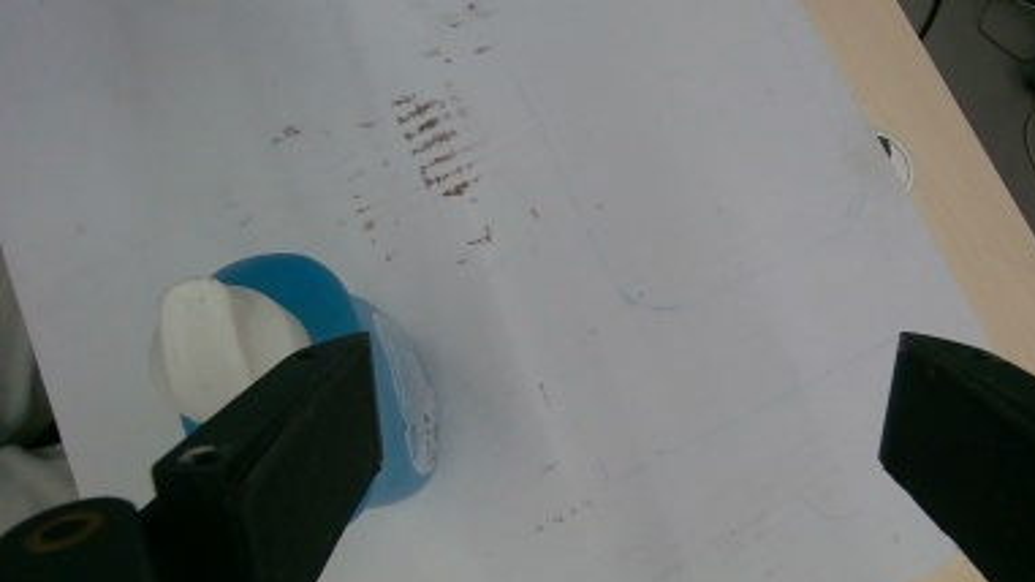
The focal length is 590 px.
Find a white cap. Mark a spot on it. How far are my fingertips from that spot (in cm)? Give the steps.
Where the fingertips would meet: at (621, 360), depth ≈ 11.2 cm
White cap: at (229, 333), depth ≈ 13.0 cm
Ahead = object depth - fingertip depth = 13.0 - 11.2 = 1.8 cm
Right of the fingertips ≈ -8.5 cm
Down from the fingertips ≈ -0.5 cm
Total distance = √(ahead² + right² + down²) = √(1.8² + (-8.5)² + (-0.5)²) = 8.7 cm
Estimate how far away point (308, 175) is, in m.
0.342
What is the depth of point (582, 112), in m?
0.366
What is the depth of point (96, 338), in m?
0.314
